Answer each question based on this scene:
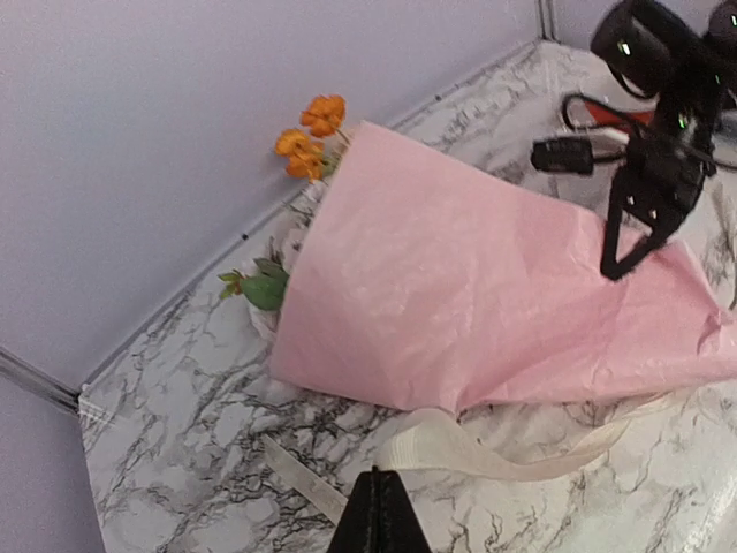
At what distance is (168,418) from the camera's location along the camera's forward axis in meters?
0.416

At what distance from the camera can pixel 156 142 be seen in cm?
43.3

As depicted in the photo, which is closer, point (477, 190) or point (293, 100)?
point (477, 190)

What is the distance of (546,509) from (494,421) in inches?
3.48

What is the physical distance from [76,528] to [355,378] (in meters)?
0.477

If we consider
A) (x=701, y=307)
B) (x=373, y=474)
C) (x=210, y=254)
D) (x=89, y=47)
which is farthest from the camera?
(x=210, y=254)

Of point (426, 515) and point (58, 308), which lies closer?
point (426, 515)

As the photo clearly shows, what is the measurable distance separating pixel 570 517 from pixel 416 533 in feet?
0.845

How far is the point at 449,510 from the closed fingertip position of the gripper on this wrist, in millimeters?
228

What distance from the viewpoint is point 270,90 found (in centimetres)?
48.4

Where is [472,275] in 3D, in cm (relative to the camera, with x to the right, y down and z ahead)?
(7.8, -0.7, 30.7)

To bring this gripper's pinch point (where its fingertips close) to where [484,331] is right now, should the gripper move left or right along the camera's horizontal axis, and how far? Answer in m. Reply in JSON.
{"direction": "right", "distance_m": 0.085}

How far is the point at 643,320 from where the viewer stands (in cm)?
25.5

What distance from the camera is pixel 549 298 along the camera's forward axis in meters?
0.285

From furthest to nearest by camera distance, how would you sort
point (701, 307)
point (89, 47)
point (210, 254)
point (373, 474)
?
point (210, 254) → point (89, 47) → point (701, 307) → point (373, 474)

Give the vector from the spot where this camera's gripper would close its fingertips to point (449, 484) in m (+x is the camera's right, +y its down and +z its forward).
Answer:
(0.059, 0.110, 0.192)

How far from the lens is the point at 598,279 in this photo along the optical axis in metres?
0.273

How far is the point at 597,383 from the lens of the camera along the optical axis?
255mm

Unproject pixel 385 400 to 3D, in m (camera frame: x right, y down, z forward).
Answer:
(0.008, 0.100, 0.327)

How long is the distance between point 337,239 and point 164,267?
1.189 feet

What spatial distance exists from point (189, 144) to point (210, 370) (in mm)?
299

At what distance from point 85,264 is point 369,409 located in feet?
1.476

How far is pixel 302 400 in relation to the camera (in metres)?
0.377

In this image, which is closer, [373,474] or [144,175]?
[373,474]

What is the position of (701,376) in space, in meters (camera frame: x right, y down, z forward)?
(0.255, 0.072, 0.224)

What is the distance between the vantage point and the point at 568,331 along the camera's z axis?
278mm

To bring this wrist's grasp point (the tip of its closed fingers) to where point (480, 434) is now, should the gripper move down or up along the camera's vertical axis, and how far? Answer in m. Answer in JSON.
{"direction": "down", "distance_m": 0.072}
